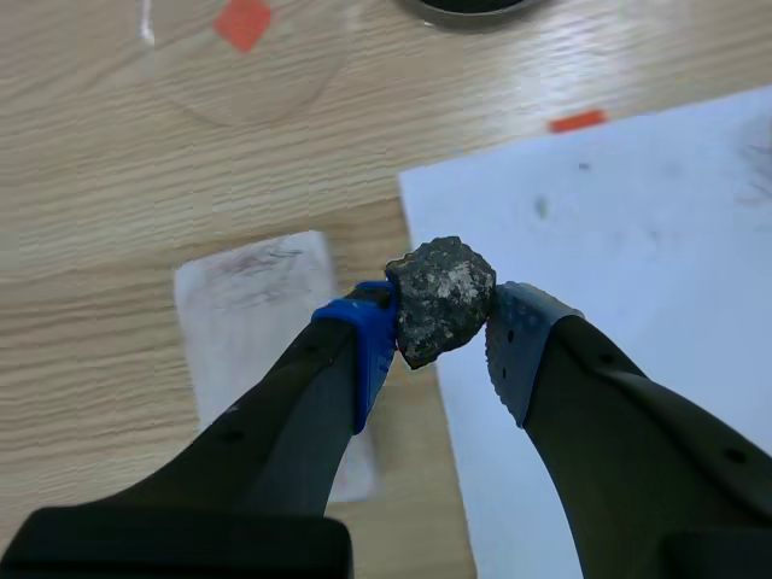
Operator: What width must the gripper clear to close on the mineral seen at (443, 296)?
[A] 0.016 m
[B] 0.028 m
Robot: [B] 0.028 m
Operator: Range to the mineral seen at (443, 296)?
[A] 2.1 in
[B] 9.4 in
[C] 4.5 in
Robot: [C] 4.5 in
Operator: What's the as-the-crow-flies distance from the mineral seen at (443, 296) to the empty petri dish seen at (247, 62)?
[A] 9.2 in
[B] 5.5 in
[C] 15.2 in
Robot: [B] 5.5 in
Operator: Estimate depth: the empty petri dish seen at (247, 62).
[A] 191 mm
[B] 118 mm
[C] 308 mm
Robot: [A] 191 mm
